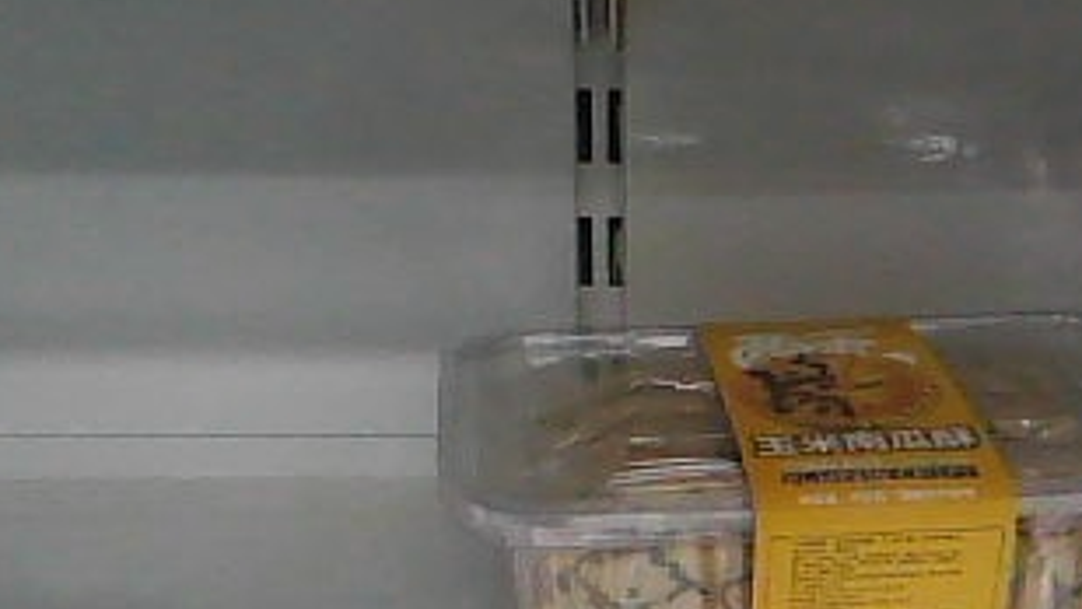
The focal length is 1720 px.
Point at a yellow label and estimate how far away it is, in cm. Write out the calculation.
Location: (884, 491)
Endpoints: (757, 537), (1018, 505)
Span in the image = √((1018 − 757)² + (537 − 505)²) = 263 px
Real span ≈ 7.2 cm
Distance = focal length × real span ÷ span in the image = 1720 × 7.2 ÷ 263 = 47.1 cm
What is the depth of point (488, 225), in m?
0.666
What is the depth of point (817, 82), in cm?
64.5
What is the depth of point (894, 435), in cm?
49.9
